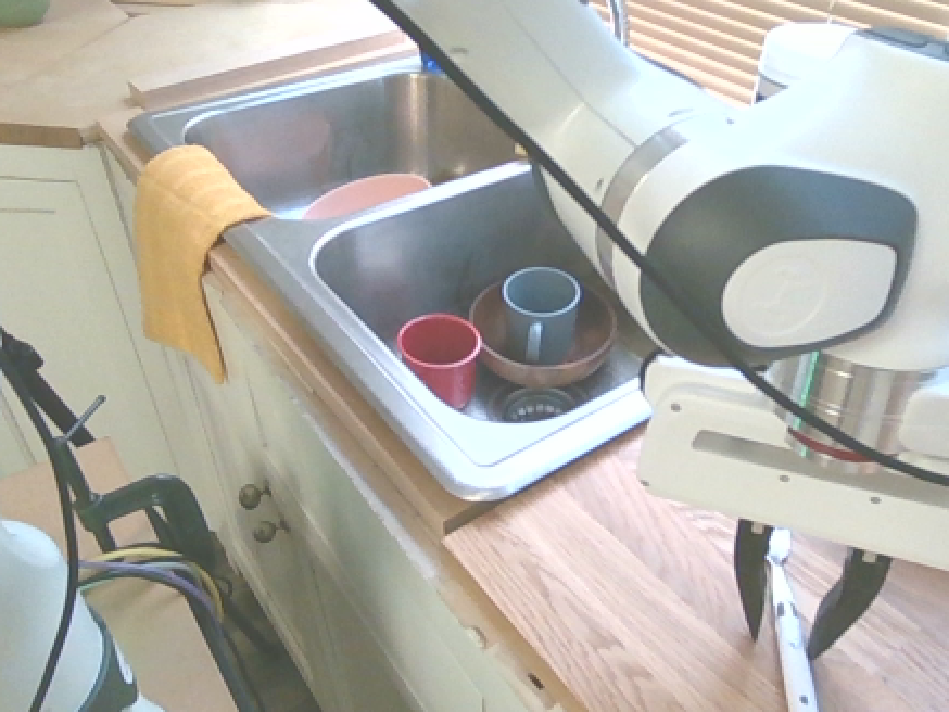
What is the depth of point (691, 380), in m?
0.443
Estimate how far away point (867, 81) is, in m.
0.322
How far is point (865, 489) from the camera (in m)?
0.425
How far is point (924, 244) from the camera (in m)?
0.337
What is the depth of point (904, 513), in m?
0.423
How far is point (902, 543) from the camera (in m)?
0.430
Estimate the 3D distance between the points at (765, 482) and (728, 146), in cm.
20.4
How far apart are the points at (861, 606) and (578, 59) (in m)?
0.327
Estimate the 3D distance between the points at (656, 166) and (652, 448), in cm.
18.6
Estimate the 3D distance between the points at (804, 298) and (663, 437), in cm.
15.9
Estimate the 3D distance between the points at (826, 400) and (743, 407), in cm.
5.3
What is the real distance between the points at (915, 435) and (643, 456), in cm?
14.1
